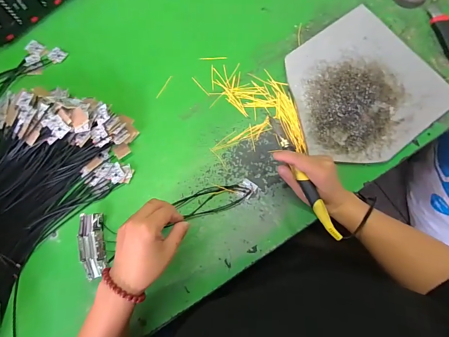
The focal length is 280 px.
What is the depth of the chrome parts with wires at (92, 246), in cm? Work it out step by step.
Opposite edges: (88, 214), (94, 279)
Actual size: about 10.4 cm
Apparent size = sqrt((94 - 88)^2 + (279 - 214)^2) = 65 px
Depth = focal length * actual size / apparent size = 280 * 10.4 / 65 = 44.8 cm
